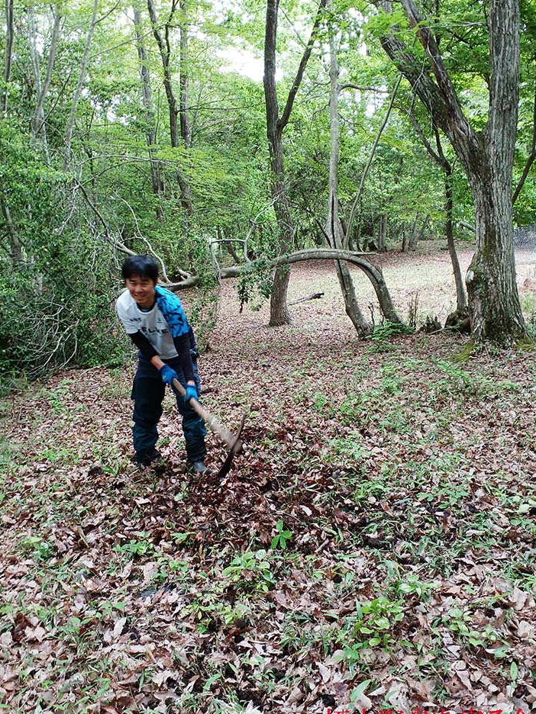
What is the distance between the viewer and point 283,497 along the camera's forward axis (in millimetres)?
3989

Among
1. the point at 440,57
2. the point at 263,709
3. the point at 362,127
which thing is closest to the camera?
the point at 263,709

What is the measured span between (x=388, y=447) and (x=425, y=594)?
197cm

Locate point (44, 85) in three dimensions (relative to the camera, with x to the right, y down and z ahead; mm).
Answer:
(-4732, -5746, 10462)

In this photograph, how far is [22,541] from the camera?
149 inches

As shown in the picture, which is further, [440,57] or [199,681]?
[440,57]

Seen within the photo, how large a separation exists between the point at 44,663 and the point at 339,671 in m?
1.60

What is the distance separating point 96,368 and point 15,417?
2.43m

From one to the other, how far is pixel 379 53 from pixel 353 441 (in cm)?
950

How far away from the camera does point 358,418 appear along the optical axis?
18.0 feet

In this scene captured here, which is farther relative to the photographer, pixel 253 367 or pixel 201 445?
pixel 253 367

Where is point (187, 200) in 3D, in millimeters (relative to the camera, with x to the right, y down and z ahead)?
(-2549, -4955, 15670)

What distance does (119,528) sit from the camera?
3887 mm

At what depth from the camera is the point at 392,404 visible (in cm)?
578

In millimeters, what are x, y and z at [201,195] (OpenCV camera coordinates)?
(-2251, -5428, 16687)

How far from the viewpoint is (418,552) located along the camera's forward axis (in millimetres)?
3268

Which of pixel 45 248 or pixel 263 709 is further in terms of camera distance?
pixel 45 248

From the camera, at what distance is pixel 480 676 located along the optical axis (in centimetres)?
235

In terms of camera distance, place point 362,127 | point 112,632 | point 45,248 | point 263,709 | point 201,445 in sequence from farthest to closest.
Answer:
point 362,127 > point 45,248 > point 201,445 > point 112,632 > point 263,709

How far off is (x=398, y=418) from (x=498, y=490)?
1.60 meters

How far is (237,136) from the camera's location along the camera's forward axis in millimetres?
18541

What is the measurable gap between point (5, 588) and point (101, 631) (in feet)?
3.07

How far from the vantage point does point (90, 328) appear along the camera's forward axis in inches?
383
